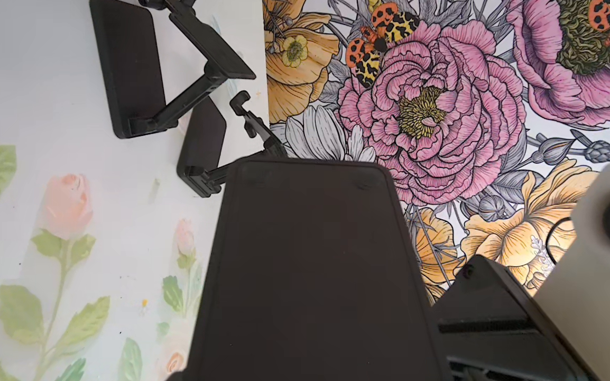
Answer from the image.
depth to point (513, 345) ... 14 cm
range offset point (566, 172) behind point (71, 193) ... 35 cm
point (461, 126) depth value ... 68 cm
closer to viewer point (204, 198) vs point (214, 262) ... point (214, 262)
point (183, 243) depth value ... 44 cm
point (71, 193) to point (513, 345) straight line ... 32 cm
